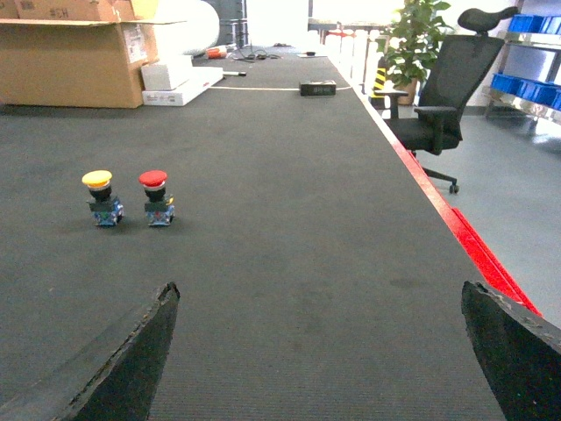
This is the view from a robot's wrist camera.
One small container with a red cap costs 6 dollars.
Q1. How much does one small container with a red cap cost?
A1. 6 dollars

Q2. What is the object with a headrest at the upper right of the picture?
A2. It is a black office chair.

Q3. How do point (381,135) and point (486,46) compare, which is closer to the camera?
A3. Point (381,135) is nearer.

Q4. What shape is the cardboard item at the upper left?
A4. Rectangular, like a box

Q5. Looking at this photo, what's the depth of the red strip near (465,238)?
A5. About 52.6 cm from the camera.

Q6. What distance is point (276,131) from the camera at?
A6. 95.6 cm.

Q7. What's the distance to point (443,217) from the camera position?
A7. Roughly 57.4 cm from the viewpoint.

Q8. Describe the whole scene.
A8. A long dark table with a red edge stretches away from the camera, with two small capped containers standing on its left side. Cardboard boxes and white items sit farther back on the left. Behind and to the right are an office chair, a green plant and some blue bins.

